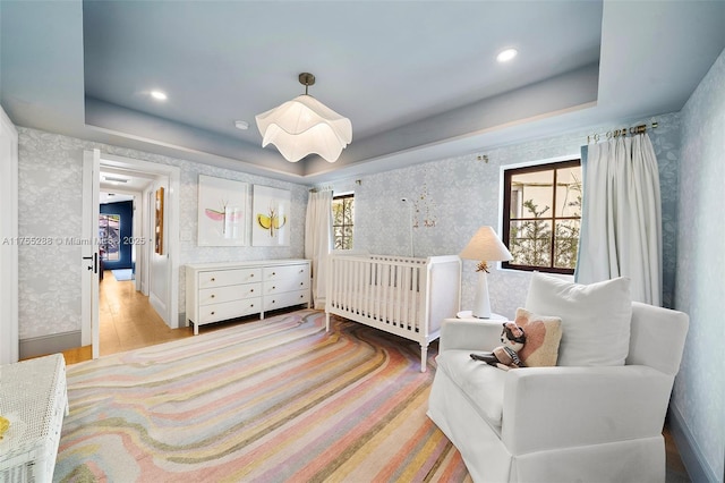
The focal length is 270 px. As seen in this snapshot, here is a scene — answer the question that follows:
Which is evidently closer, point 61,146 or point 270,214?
point 61,146

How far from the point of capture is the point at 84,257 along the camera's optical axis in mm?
2621

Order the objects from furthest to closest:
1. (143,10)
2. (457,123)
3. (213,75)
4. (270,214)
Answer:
1. (270,214)
2. (457,123)
3. (213,75)
4. (143,10)

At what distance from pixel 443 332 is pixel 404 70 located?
6.08ft

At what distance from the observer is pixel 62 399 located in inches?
56.6

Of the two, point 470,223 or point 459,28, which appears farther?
point 470,223

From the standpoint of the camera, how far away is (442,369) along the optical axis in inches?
64.3

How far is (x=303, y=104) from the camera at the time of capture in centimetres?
156

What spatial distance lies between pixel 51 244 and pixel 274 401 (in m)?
2.62

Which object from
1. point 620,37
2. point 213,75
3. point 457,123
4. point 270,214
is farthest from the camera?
point 270,214

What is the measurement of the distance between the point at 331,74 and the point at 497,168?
1731 mm

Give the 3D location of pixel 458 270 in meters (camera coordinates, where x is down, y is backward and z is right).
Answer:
(0.29, -2.72, 0.97)

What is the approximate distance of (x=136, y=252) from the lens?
5426mm

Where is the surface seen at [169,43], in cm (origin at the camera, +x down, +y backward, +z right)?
(-126, -172, -123)

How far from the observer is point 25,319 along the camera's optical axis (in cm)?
240

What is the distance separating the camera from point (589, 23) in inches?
58.6

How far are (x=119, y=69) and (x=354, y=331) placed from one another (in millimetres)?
3106

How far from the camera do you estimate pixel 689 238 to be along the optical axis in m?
1.58

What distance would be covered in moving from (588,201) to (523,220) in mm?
551

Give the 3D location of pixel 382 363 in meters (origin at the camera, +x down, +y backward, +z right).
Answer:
(1.07, -2.37, 0.17)

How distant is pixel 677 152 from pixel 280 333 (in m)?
3.66

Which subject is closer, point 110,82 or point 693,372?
point 693,372

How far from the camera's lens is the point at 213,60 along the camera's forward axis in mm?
1877
